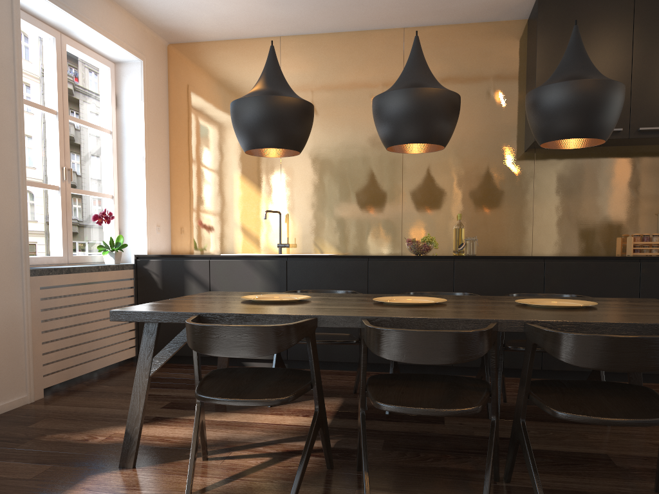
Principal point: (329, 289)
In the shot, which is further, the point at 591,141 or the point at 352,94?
the point at 352,94

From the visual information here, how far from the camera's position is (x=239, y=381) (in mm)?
2315

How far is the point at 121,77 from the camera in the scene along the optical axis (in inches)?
187

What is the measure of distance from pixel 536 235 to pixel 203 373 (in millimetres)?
2900

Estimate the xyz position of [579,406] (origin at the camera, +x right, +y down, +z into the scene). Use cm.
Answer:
(87, 41, 198)

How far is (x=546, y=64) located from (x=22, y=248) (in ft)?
12.3

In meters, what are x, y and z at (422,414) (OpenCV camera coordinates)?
(0.32, 0.43, 1.96)

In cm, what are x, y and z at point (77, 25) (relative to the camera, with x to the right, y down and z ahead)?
(-176, -184, 396)

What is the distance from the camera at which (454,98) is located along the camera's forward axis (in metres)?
2.53

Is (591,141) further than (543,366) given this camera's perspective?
No

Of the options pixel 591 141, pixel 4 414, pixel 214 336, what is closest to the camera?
pixel 214 336

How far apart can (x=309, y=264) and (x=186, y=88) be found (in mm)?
2146

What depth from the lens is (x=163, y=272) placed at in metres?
4.57

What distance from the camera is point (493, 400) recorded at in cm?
214

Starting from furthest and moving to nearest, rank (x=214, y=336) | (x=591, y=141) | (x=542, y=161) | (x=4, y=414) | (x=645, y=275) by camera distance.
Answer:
1. (x=542, y=161)
2. (x=645, y=275)
3. (x=4, y=414)
4. (x=591, y=141)
5. (x=214, y=336)

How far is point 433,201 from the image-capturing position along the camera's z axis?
4.83 meters

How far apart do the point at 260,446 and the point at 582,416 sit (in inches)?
57.6

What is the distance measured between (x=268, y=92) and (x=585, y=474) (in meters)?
2.18

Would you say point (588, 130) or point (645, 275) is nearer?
point (588, 130)

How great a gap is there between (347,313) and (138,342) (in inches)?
114

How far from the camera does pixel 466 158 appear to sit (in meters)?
4.76

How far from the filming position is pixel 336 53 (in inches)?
192

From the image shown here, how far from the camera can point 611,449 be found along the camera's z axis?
268cm
